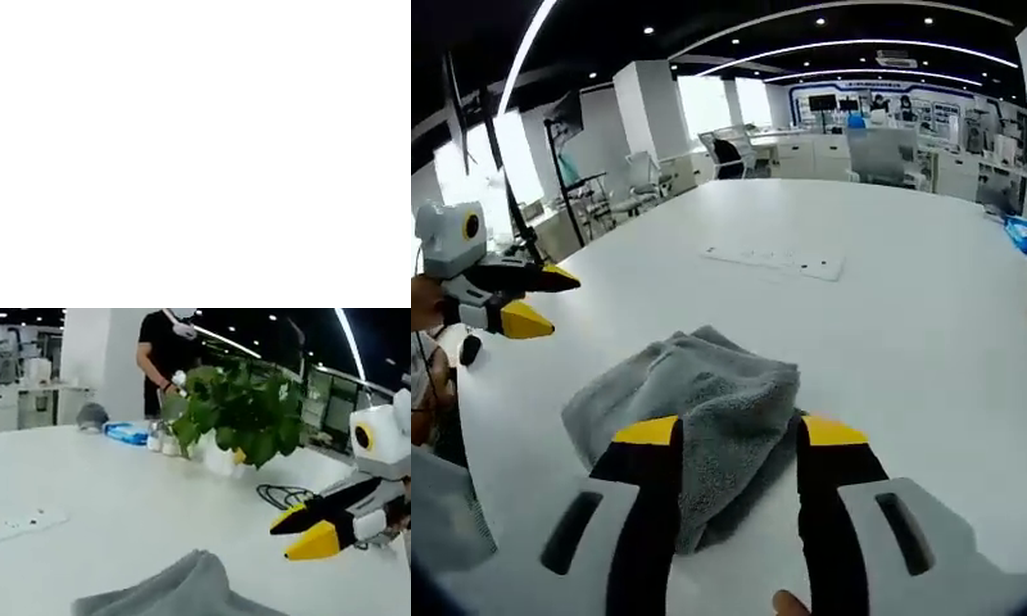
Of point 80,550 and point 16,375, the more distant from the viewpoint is point 16,375.
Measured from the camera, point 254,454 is 680 millimeters away.
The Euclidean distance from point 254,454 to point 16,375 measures 3282 millimeters.
